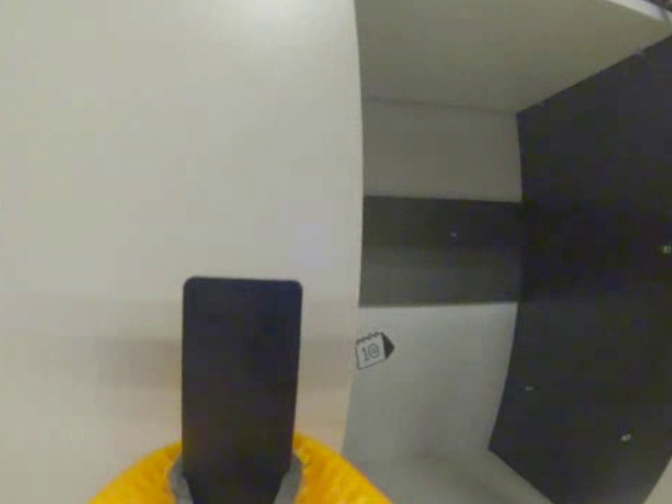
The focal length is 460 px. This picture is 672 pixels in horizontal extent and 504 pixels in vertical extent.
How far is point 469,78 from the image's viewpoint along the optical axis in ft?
1.278

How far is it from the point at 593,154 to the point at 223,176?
1.156ft

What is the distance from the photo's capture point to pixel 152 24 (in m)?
0.144

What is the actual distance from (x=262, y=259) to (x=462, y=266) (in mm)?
366

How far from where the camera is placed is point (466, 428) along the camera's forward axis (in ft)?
1.631

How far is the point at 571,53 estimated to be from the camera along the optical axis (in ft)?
0.998

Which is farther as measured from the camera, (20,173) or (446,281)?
(446,281)

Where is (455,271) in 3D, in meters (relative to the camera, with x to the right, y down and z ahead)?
(0.130, 0.025, 0.478)

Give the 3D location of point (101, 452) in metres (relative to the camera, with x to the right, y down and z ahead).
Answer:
(-0.085, 0.092, 0.144)

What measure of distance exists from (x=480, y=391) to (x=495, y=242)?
0.639 feet

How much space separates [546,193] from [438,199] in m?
0.120

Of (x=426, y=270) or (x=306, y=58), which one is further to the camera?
(x=426, y=270)

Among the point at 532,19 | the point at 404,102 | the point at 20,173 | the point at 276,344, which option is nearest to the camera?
the point at 276,344

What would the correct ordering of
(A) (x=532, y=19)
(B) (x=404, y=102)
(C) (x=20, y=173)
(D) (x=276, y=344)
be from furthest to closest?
(B) (x=404, y=102) → (A) (x=532, y=19) → (C) (x=20, y=173) → (D) (x=276, y=344)

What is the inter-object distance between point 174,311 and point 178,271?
0.016 meters

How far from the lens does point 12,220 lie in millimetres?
136

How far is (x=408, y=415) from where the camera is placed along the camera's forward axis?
1.563 feet

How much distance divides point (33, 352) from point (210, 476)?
0.089 metres

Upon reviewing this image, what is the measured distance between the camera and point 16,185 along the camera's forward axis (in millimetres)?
136

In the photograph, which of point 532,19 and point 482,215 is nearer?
point 532,19

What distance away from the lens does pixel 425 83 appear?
0.408 metres

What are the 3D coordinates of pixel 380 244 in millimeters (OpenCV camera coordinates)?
(45, -8, 457)

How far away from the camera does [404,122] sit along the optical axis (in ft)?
1.498
